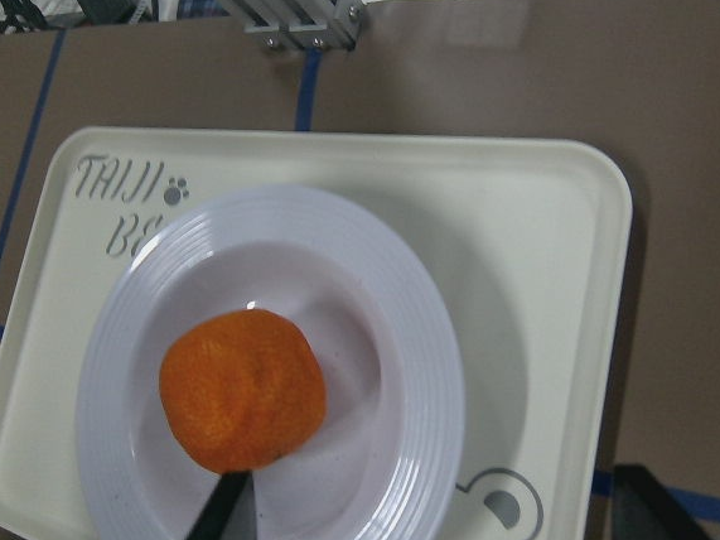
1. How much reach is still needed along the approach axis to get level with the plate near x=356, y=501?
0.113 m
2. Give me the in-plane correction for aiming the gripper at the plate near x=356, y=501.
left 0.027 m and down 0.063 m
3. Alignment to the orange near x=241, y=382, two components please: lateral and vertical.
left 0.073 m and up 0.003 m
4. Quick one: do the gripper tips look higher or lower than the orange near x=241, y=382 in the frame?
lower
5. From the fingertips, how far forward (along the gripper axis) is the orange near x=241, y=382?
0.086 m
